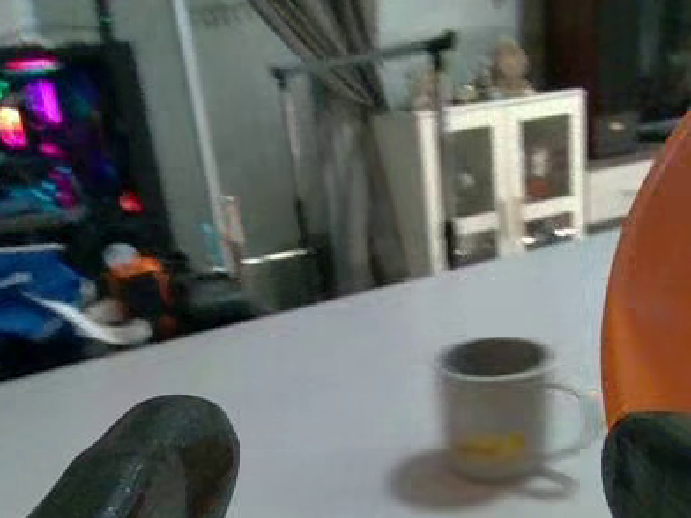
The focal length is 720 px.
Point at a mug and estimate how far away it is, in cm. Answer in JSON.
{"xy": [501, 406], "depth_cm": 44.5}
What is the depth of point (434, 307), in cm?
84.7
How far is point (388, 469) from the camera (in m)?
0.494
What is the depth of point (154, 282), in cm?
93.0
